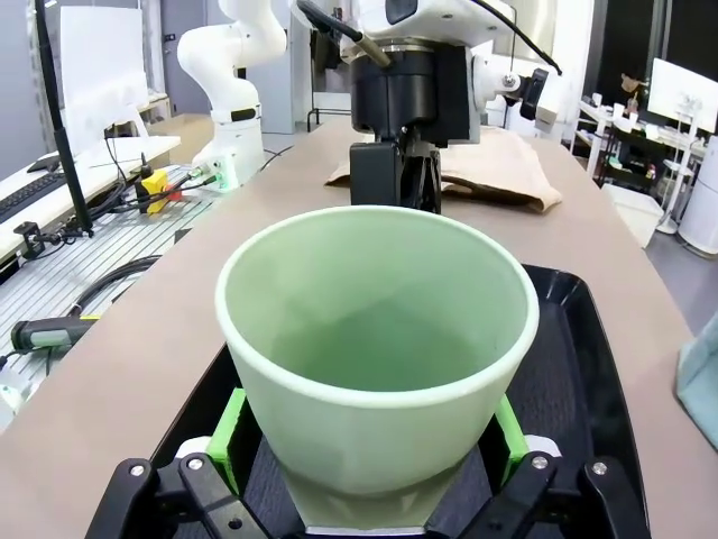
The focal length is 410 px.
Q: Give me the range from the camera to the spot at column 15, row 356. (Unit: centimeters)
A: 45.2 cm
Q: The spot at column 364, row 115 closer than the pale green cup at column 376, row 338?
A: no
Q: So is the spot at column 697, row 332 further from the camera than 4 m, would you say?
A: no
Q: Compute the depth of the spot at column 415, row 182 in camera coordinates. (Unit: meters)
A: 0.267 m
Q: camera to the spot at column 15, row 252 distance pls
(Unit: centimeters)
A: 63.6 cm
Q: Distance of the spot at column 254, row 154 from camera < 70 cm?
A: no
